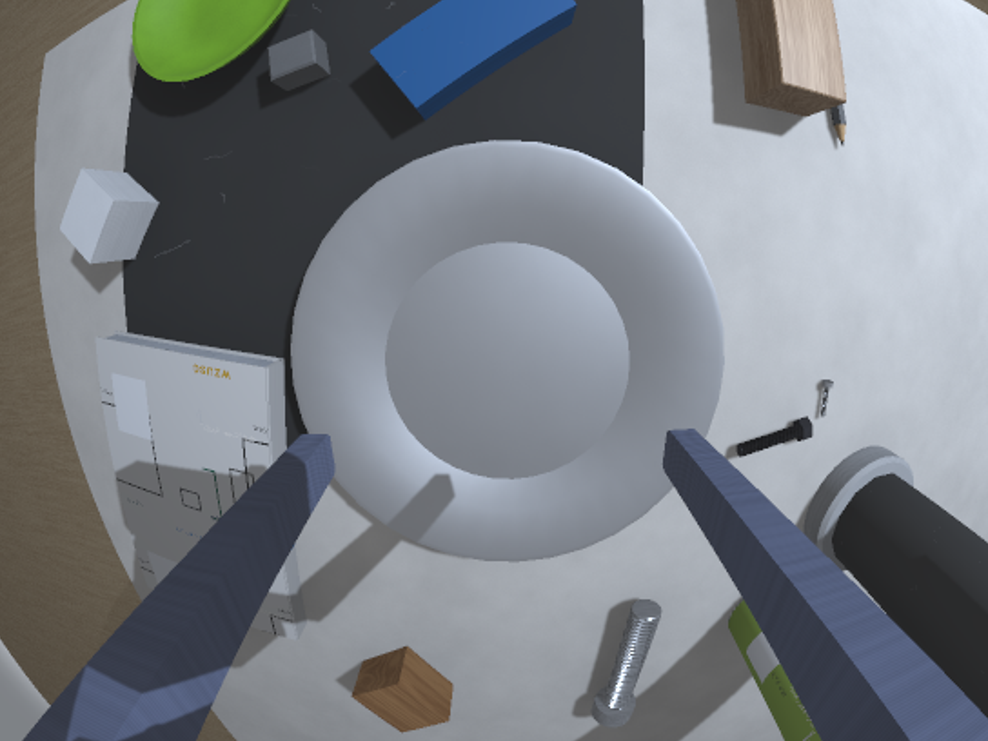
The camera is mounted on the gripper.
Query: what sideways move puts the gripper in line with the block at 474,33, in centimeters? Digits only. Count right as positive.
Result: -1.0
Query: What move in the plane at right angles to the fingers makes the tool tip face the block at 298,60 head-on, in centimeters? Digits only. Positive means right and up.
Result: [-9.2, +13.9]
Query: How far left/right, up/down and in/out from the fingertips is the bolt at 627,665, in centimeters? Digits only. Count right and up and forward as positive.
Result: [+8.1, -21.0, +8.4]
